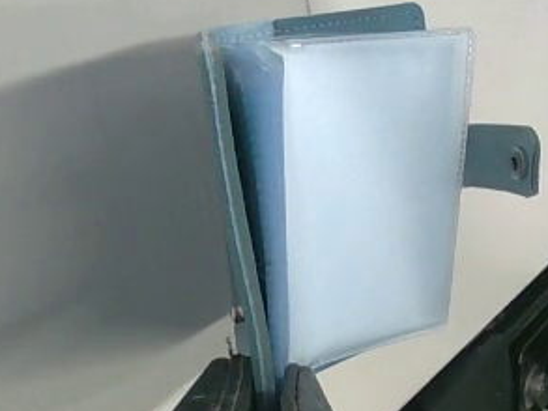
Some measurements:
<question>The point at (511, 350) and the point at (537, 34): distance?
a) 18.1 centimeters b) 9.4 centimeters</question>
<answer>a) 18.1 centimeters</answer>
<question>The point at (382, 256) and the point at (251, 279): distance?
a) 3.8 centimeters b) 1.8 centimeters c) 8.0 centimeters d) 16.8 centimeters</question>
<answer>a) 3.8 centimeters</answer>
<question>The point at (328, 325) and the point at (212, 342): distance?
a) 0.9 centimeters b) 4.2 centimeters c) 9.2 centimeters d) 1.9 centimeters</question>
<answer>c) 9.2 centimeters</answer>
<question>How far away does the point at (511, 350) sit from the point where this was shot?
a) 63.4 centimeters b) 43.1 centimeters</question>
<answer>b) 43.1 centimeters</answer>
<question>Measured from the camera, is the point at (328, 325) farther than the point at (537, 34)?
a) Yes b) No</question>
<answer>b) No</answer>
